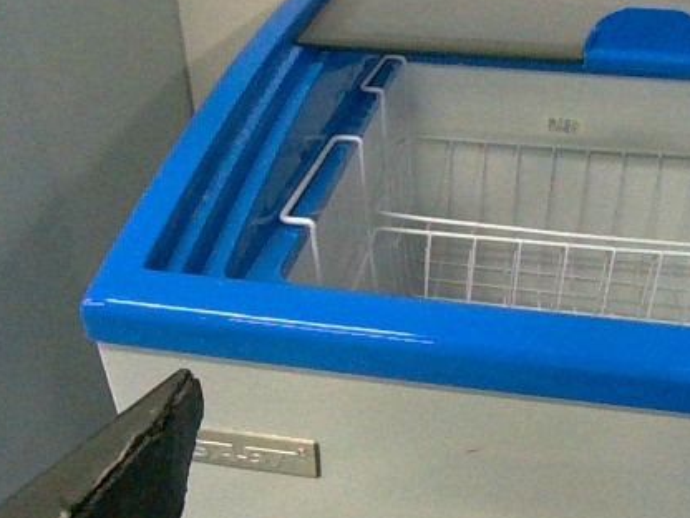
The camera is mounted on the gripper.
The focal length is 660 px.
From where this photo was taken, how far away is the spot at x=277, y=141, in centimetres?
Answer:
about 40.6 cm
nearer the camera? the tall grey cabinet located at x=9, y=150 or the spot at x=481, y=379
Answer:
the spot at x=481, y=379
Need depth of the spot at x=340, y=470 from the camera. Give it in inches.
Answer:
about 12.1 in
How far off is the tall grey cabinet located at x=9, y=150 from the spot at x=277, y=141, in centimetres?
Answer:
about 30.2 cm
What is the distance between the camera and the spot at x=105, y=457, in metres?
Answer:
about 0.079 m
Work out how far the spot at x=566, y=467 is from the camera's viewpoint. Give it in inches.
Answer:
about 10.9 in
